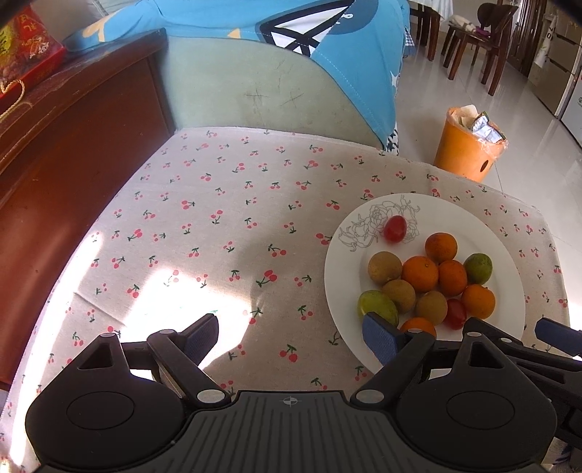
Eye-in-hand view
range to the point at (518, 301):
0.20 m.
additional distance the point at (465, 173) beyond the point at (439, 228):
0.38 m.
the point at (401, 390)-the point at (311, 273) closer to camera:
The point at (401, 390).
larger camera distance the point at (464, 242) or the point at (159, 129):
The point at (159, 129).
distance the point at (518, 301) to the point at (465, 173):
0.58 m.
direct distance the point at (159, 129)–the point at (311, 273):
0.32 m.
